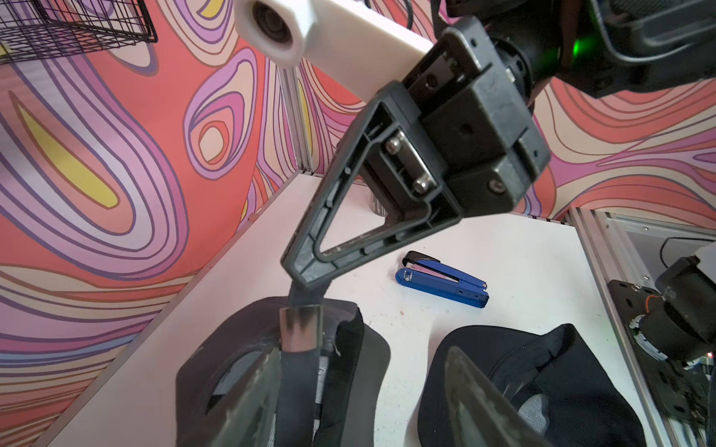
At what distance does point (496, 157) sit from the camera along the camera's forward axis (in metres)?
0.108

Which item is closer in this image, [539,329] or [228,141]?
[539,329]

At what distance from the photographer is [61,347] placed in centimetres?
34.5

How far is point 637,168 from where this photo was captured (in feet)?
1.694

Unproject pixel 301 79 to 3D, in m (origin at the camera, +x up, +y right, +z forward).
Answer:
(0.344, -0.153, 0.656)

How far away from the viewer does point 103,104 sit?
1.120 ft

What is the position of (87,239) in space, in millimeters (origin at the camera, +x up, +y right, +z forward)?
(-26, -382, 351)

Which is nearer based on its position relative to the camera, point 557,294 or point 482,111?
point 482,111

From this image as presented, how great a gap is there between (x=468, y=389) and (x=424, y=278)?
1.260 ft

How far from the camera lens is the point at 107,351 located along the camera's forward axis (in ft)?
1.290

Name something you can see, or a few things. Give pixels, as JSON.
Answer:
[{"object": "metal buckle", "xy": [300, 329]}]

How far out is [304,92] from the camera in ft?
2.217

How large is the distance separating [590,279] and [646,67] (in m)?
0.465

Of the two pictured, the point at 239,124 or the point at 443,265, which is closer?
the point at 443,265

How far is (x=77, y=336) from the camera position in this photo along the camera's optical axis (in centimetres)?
35.7

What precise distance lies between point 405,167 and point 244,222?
588mm

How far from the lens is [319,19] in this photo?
127 mm

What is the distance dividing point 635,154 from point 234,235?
871 mm
